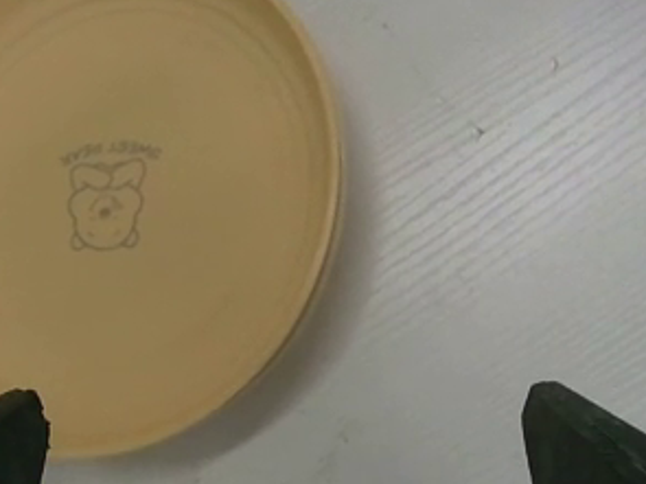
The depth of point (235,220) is 0.324 meters.
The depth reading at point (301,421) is 0.330 meters.
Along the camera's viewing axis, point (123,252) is 0.333 meters out.
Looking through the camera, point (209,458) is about 0.335 meters away.
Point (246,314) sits 0.315 meters from the camera.
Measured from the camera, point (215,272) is 0.323 meters away.
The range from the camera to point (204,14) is 0.334 meters.
